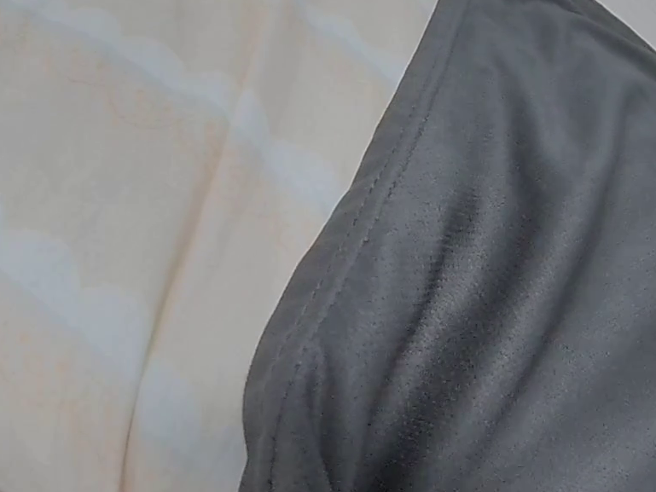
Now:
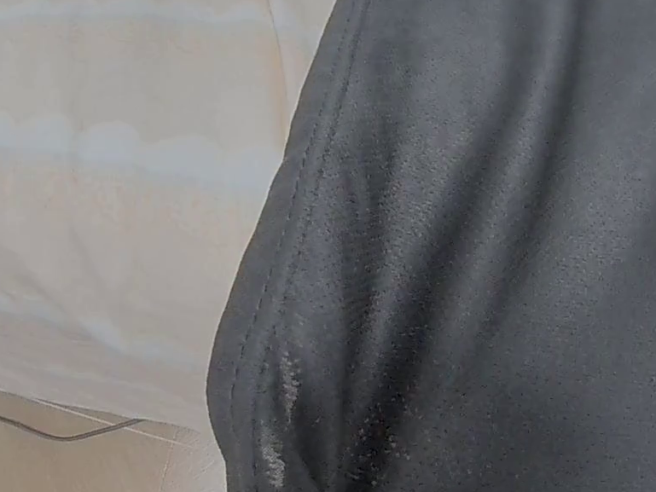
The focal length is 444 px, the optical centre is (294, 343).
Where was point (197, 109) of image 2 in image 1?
[83, 204]
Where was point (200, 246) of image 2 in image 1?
[15, 391]
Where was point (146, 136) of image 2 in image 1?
[10, 215]
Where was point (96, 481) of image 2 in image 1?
out of view
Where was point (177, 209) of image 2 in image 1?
[3, 332]
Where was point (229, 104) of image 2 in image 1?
[123, 212]
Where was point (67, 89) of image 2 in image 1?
out of view
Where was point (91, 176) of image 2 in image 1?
out of view
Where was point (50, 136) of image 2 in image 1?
out of view
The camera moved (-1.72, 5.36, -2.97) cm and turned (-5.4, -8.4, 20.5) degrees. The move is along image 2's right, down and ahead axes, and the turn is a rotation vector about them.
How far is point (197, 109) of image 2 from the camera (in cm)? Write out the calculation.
In image 1: (83, 204)
Lens distortion: too large to triangulate
Depth by eye ~ 14.2 cm
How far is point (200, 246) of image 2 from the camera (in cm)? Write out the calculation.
In image 1: (15, 391)
Lens distortion: too large to triangulate
Depth by eye ~ 13.8 cm
